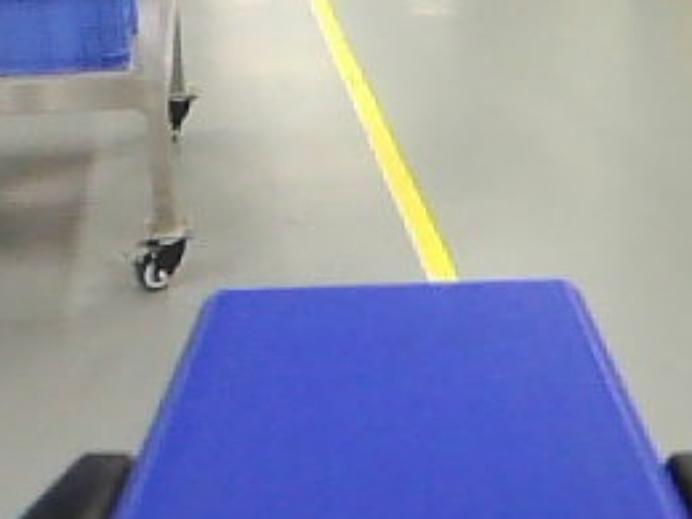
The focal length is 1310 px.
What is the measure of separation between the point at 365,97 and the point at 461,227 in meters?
0.737

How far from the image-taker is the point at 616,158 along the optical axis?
9.139ft

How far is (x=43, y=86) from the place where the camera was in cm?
214.5

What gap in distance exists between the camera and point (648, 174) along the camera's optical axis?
8.887 ft

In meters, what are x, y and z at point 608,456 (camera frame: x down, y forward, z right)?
(0.015, 0.102, 0.020)

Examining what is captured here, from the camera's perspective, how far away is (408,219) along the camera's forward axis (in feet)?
8.351

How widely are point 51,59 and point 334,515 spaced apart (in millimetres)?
2184

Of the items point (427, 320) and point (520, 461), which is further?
point (427, 320)

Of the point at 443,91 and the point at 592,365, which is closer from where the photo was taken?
the point at 592,365

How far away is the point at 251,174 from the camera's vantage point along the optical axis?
9.014 ft

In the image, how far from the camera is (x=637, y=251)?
7.855 ft

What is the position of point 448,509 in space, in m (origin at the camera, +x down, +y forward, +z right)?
(0.018, 0.096, 0.007)

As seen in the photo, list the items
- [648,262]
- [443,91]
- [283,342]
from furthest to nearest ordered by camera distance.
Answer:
[443,91] → [648,262] → [283,342]

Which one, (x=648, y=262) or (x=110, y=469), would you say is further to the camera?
(x=648, y=262)

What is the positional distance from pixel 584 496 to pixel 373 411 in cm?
2.0

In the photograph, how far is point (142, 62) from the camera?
216.4 centimetres

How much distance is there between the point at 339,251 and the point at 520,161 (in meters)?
0.560

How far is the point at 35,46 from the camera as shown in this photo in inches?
86.13

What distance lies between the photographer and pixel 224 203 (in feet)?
8.618

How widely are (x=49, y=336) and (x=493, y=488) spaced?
2137 mm

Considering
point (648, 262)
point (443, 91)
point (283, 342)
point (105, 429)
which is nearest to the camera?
point (283, 342)

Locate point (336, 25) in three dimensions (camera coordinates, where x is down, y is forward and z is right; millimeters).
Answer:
(-652, 3649, -25)
